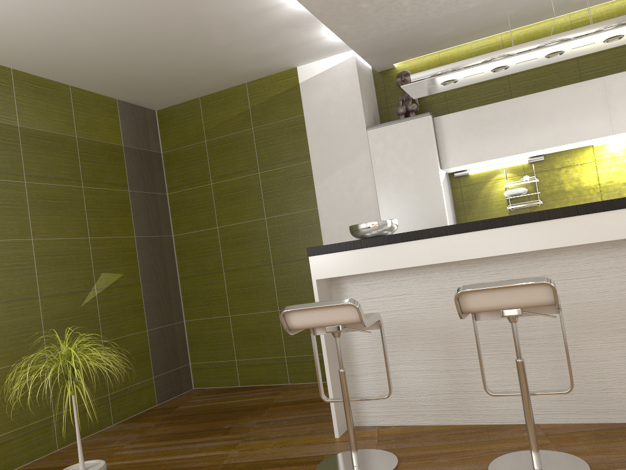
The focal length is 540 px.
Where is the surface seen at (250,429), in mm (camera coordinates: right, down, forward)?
(-415, 1299, 3629)

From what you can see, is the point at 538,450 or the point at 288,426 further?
the point at 288,426

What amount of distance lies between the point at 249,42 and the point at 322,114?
899 mm

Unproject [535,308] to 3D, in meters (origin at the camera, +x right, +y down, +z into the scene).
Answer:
(1.04, 0.34, 2.53)

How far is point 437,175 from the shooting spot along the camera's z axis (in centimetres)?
428

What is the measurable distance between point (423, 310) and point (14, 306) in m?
2.72

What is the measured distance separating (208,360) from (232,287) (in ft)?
2.49

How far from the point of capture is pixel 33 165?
399 centimetres

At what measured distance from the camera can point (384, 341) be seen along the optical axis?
2.84 metres

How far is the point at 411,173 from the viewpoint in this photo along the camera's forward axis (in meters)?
4.36

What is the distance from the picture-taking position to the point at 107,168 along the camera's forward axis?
15.3 ft

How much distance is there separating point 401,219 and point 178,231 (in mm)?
2221

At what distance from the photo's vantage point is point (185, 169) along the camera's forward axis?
525 centimetres

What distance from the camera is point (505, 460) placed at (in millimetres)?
2503

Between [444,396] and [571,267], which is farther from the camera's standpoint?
[444,396]

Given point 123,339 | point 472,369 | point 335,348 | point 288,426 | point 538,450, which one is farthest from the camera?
point 123,339

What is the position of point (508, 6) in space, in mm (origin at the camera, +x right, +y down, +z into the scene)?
(1419, -1654, 3928)

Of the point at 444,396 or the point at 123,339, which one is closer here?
the point at 444,396

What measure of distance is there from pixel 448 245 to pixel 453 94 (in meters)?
2.21

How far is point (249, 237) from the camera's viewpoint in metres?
4.97

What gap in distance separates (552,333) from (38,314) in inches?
132

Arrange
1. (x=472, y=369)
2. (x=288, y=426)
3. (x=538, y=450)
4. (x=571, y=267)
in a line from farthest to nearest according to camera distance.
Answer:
(x=288, y=426) → (x=472, y=369) → (x=571, y=267) → (x=538, y=450)

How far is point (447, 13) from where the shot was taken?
389cm
